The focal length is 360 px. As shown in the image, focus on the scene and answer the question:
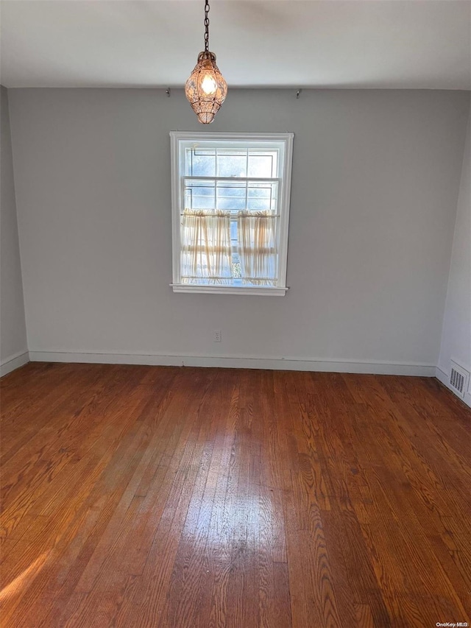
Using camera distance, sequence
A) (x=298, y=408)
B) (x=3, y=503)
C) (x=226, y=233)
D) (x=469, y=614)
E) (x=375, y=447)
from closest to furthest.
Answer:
(x=469, y=614)
(x=3, y=503)
(x=375, y=447)
(x=298, y=408)
(x=226, y=233)

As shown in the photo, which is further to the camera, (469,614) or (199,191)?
(199,191)

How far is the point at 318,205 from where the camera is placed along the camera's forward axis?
11.1ft

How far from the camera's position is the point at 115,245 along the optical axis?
358 centimetres

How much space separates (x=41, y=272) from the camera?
367 centimetres

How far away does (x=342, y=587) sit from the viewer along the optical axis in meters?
1.48

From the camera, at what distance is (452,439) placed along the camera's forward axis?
8.38 ft

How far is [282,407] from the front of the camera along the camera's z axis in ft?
9.72

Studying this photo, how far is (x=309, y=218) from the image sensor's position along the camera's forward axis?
11.2ft

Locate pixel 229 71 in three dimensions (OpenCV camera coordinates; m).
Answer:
(-0.05, -1.92, 2.85)

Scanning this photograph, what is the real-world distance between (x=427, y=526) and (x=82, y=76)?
4.00 m

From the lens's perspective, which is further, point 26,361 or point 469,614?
point 26,361

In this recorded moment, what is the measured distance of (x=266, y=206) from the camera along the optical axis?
347 centimetres

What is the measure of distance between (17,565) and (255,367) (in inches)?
99.8

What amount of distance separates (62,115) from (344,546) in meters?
3.99

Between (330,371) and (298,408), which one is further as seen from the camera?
(330,371)

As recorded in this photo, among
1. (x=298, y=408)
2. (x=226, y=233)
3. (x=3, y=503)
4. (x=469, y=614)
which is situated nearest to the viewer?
(x=469, y=614)

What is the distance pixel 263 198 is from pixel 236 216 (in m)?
0.32

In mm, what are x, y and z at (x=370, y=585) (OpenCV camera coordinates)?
(561, 1129, 1495)

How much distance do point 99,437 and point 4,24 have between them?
2730mm

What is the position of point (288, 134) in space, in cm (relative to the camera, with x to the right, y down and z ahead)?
(49, -163, 327)

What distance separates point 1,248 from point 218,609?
3.43 meters

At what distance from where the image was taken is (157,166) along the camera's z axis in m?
3.40
